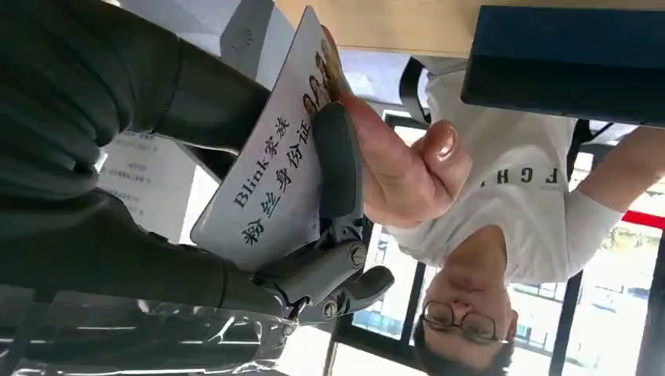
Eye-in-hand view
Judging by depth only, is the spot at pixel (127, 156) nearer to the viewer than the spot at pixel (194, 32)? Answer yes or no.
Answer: No
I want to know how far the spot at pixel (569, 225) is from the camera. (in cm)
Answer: 69cm
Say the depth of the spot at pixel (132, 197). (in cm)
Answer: 307cm
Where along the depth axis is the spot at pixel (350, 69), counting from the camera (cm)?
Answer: 263cm
